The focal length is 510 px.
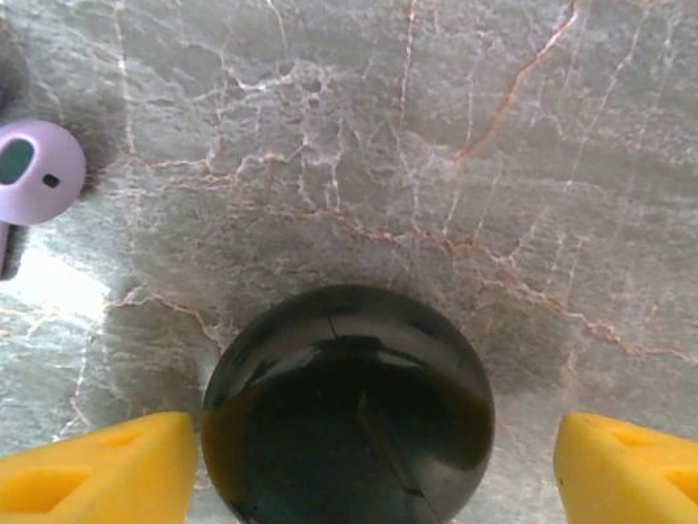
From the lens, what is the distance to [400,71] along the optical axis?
82mm

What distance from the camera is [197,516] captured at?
10.9cm

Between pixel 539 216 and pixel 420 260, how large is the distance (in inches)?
0.90

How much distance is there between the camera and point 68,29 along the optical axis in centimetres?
7.8

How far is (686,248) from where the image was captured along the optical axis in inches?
3.69

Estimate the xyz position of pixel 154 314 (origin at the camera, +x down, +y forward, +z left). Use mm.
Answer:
(9, 94, 35)

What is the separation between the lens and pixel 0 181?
7.0cm

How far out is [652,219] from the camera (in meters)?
0.09

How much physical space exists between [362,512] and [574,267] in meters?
0.06

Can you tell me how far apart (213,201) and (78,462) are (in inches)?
1.70

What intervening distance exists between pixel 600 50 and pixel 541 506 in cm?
9.4

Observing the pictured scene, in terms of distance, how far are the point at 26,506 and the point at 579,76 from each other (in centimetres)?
10.6

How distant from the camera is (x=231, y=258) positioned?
0.09 m

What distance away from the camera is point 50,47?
79 mm

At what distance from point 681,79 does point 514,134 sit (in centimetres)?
3.0

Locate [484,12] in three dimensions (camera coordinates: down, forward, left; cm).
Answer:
(-4.0, 7.9, -2.2)

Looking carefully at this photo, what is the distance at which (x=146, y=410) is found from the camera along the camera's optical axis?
0.328 feet

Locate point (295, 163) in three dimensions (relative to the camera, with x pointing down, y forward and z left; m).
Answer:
(-0.016, 0.086, 0.009)
